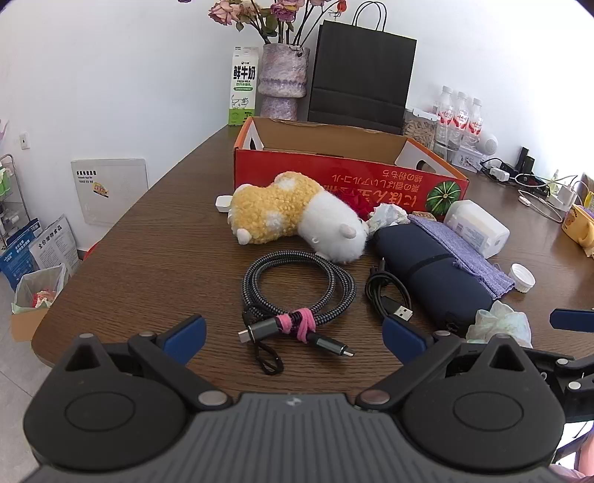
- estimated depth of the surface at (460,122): 691 millimetres
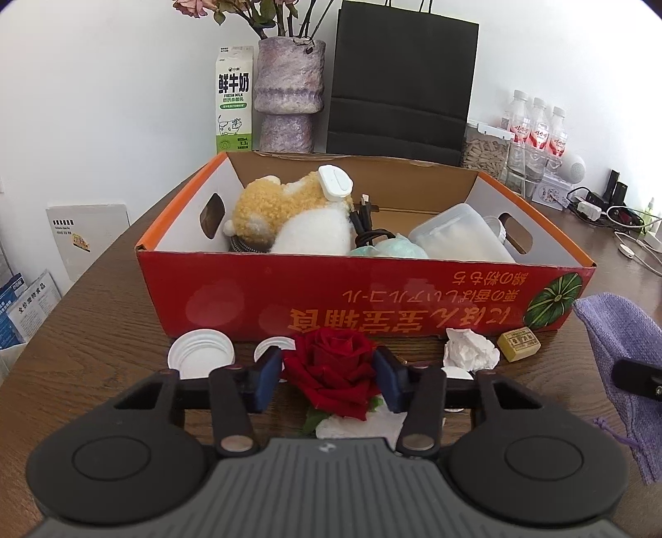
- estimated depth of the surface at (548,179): 503 millimetres
